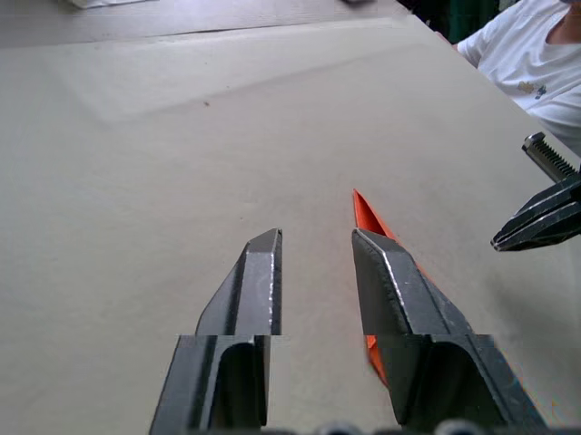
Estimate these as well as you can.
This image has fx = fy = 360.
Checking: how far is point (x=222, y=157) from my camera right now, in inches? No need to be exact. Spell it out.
eight inches
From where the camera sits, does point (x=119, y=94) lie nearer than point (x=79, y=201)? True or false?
false
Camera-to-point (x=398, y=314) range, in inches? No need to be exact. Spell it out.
three inches
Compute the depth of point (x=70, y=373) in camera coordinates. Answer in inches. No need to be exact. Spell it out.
four inches
